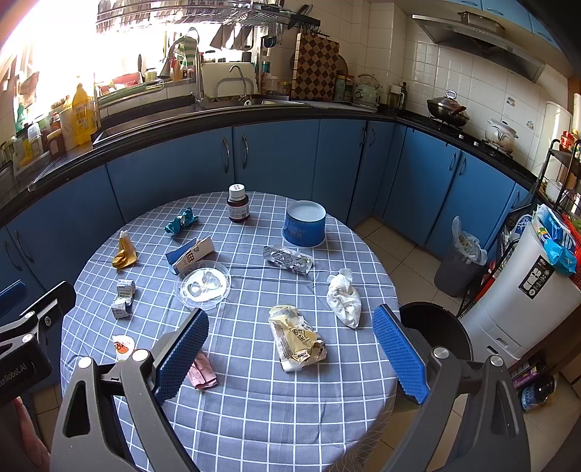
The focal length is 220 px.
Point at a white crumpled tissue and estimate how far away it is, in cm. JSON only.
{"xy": [342, 297], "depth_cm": 29.3}
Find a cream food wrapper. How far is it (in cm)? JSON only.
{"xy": [296, 337], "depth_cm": 24.5}
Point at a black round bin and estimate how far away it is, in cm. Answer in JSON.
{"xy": [436, 334], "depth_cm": 40.3}
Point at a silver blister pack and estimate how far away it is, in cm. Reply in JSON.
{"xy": [289, 259], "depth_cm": 33.8}
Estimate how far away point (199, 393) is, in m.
0.201
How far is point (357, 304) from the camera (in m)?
0.288
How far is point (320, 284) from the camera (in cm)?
34.0
